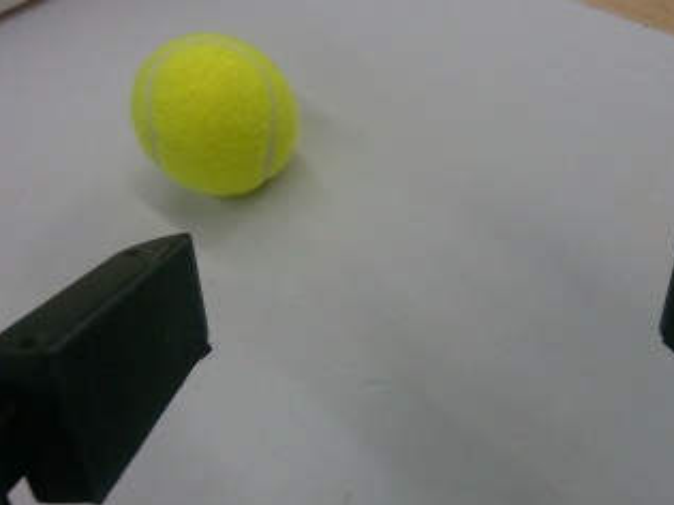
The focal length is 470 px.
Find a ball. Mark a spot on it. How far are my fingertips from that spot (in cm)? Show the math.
Where the fingertips would meet: pixel (436, 283), depth ≈ 11.2 cm
Ball: pixel (215, 114), depth ≈ 17.4 cm
Ahead = object depth - fingertip depth = 17.4 - 11.2 = 6.2 cm
Right of the fingertips ≈ -7.8 cm
Down from the fingertips ≈ -6.0 cm
Total distance = sqrt(ahead^2 + right^2 + down^2) = sqrt(6.2^2 + (-7.8)^2 + (-6.0)^2) = 11.6 cm
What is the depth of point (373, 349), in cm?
17.7
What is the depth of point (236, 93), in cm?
17.6
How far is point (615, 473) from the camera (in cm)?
15.2
